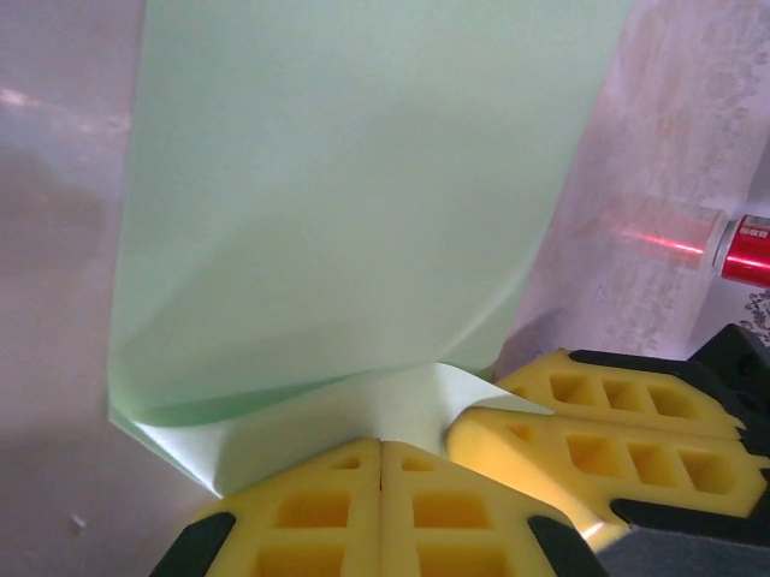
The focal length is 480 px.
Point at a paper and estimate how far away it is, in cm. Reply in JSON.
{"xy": [349, 204], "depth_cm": 7.0}
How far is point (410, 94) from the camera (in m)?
0.072
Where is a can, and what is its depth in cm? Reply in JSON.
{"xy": [746, 250], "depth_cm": 44.3}
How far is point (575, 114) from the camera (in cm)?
11.6
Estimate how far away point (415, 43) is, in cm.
6.9
